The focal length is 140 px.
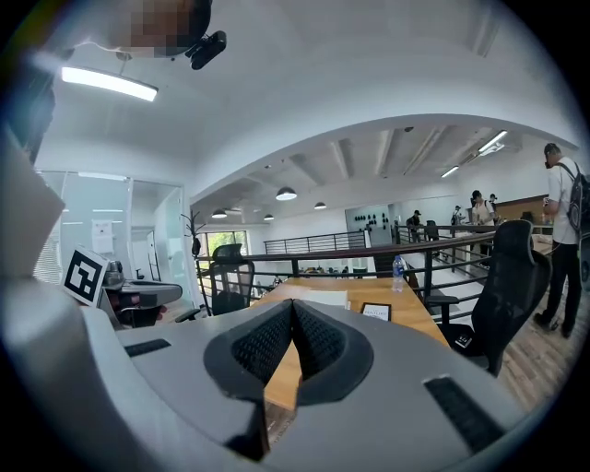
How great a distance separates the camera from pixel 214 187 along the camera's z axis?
213.8 centimetres

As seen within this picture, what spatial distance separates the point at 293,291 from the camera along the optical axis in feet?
3.367

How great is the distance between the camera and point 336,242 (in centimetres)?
674.4

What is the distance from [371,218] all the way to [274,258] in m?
5.919

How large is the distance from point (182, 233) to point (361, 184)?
6777 millimetres

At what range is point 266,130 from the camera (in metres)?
1.528

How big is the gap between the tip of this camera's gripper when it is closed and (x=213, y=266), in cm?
139.2

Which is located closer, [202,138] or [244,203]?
[202,138]

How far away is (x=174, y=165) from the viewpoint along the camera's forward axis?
203.4 centimetres

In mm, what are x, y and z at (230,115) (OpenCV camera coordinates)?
(-1138, -2058, 1868)

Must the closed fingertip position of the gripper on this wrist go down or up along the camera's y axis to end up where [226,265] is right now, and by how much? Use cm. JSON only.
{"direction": "down", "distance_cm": 24.6}

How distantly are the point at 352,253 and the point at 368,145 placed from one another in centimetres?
433.0

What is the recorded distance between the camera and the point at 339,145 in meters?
3.743

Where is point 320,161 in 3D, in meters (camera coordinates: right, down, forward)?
(0.935, -2.678, 4.821)

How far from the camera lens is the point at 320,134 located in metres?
1.229

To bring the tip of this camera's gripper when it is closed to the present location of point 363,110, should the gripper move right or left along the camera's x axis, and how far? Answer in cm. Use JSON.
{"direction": "right", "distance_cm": 68.4}

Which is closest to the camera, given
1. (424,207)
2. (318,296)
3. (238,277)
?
(318,296)

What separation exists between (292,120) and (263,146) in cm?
47.4

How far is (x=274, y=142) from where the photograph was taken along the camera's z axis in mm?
1474

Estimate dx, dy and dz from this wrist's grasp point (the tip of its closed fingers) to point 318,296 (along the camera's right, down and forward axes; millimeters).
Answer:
(140, 308, 647)

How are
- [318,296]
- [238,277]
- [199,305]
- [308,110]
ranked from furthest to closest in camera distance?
[199,305] > [308,110] > [238,277] > [318,296]

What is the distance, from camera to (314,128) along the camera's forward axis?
1253 millimetres

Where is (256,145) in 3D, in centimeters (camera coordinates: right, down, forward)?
(-49.8, -114.5, 159.6)

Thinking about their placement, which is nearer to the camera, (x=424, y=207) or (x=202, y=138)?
(x=202, y=138)

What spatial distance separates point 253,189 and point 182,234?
4435mm

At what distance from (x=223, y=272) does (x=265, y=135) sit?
165.8 centimetres
